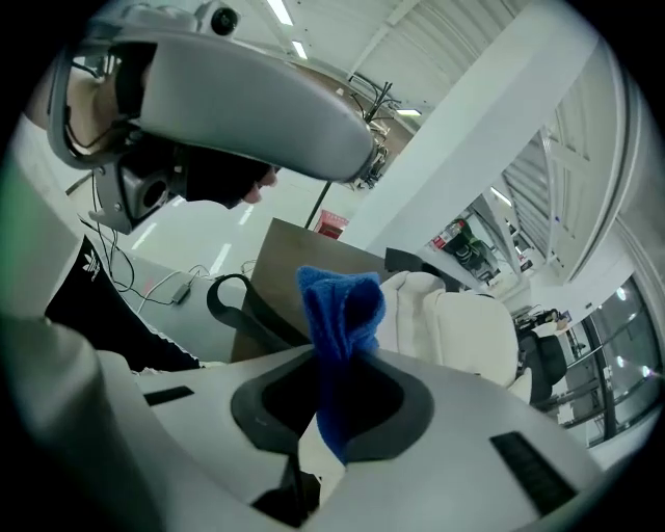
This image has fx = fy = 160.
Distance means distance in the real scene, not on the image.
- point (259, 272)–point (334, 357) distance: 19 cm
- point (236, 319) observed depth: 17 cm
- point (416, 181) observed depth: 41 cm
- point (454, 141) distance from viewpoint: 29 cm
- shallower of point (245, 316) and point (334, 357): Point (334, 357)
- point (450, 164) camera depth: 33 cm
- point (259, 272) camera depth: 23 cm
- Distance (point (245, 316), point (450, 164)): 57 cm
